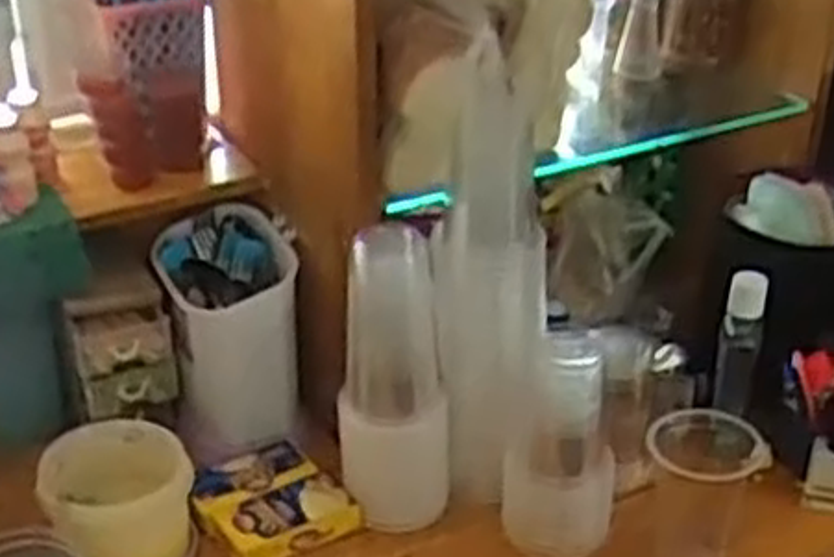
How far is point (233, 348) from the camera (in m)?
1.108
